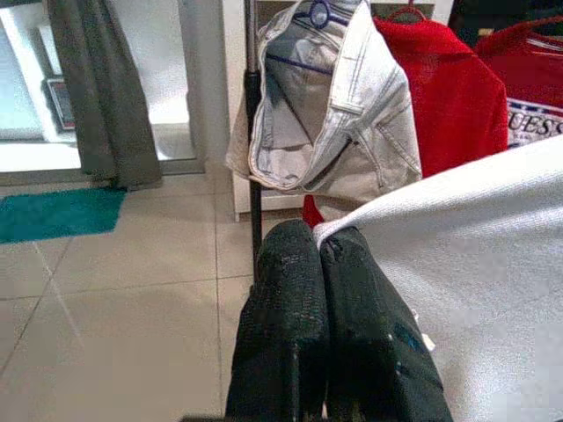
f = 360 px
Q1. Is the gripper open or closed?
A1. The gripper is closed, with its two fingers together.

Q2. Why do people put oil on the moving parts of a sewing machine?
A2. Oil reduces friction so the parts move smoothly and wear out more slowly.

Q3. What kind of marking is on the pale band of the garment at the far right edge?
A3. Letters

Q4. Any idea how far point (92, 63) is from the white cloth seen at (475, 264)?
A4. My estimate is 1555 millimetres.

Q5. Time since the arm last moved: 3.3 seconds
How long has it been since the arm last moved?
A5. 3.3 seconds

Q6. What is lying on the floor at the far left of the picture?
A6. a teal mat

